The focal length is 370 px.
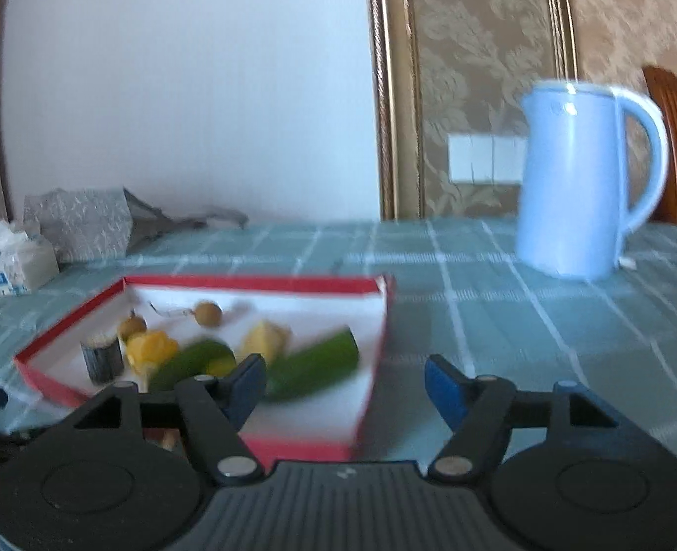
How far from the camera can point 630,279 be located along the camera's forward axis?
0.35 meters

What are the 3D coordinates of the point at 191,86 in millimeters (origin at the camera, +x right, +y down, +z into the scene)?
(-339, -430, 719)

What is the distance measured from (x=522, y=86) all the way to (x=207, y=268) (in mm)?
635

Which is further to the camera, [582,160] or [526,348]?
[582,160]

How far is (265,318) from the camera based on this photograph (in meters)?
0.34

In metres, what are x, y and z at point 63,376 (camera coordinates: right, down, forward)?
(-0.256, 0.094, 0.264)

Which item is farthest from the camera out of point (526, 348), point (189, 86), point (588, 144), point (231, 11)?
point (189, 86)

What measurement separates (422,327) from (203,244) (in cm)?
40.7

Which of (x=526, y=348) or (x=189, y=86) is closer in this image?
(x=526, y=348)

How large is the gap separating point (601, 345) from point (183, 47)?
932 mm

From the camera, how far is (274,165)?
2.536ft

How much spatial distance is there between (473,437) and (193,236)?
645mm

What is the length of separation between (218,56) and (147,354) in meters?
0.70

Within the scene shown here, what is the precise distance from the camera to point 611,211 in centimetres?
34.3

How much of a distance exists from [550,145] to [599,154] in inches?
2.48

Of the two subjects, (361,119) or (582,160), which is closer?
(582,160)

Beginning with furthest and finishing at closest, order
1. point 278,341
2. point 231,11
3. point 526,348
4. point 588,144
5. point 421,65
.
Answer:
point 231,11 → point 421,65 → point 588,144 → point 526,348 → point 278,341

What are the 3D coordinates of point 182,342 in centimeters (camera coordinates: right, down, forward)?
(-14.3, 6.1, 31.3)

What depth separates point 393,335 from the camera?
0.31 meters

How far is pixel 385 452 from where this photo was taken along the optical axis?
0.20 m

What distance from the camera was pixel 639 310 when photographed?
11.48 inches

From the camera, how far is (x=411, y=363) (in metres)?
0.28

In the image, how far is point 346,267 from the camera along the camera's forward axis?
0.46 metres
